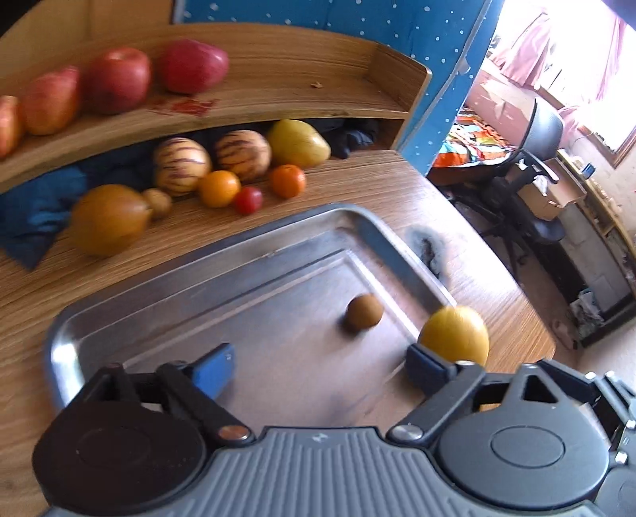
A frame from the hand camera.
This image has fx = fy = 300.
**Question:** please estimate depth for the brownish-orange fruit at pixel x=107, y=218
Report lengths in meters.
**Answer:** 0.169 m

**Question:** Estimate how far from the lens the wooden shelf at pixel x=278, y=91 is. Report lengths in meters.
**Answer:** 0.277 m

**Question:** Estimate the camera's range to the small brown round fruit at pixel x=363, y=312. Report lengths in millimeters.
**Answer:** 209 mm

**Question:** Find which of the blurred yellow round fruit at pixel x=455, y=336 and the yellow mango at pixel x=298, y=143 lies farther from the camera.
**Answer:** The yellow mango

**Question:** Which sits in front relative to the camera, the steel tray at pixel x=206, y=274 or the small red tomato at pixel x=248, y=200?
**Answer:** The steel tray

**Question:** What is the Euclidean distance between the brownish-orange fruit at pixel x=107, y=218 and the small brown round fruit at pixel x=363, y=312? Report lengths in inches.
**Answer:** 7.9 in

